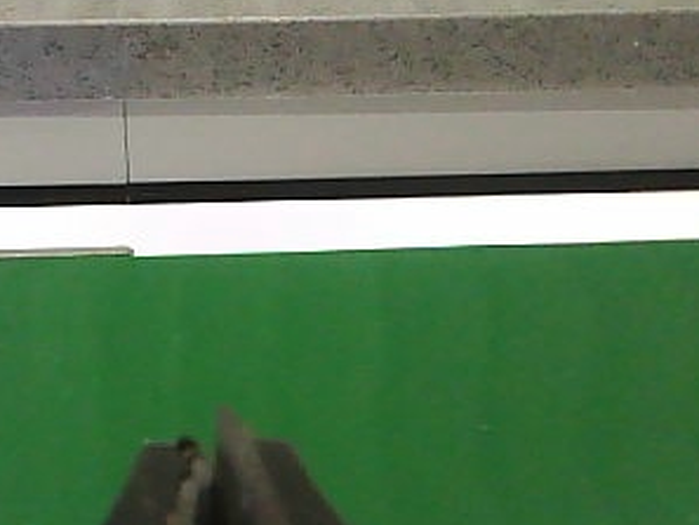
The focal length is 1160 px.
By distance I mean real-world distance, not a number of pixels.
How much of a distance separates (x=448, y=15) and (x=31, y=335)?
0.286 meters

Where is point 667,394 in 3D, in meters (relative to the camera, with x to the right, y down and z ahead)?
(0.086, 0.036, 0.332)

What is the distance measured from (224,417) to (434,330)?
0.257 feet

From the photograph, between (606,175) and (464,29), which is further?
(606,175)

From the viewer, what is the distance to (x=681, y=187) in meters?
0.623

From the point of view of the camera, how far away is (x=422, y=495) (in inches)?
11.38

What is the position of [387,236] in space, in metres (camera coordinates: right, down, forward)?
(0.017, -0.012, 0.553)

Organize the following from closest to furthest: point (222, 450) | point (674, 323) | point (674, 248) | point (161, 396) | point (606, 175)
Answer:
point (222, 450) < point (161, 396) < point (674, 323) < point (674, 248) < point (606, 175)

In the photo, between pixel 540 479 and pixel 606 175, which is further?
pixel 606 175

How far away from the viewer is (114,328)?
0.347 meters

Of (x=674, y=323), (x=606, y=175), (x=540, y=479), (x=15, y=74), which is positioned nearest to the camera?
(x=540, y=479)

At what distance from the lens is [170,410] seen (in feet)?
1.026

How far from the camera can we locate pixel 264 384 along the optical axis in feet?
1.069

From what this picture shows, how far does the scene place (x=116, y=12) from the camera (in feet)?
1.772

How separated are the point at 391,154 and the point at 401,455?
308mm

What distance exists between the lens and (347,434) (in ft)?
1.013

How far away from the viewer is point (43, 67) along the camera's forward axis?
1.751 ft

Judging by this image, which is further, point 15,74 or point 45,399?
point 15,74

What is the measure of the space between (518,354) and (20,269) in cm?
16.2

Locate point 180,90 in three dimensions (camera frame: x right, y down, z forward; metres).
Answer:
(-0.081, -0.082, 0.549)

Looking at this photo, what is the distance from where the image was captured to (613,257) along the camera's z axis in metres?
0.398

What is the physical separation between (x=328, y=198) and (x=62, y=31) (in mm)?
160

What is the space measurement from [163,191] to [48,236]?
0.070 metres
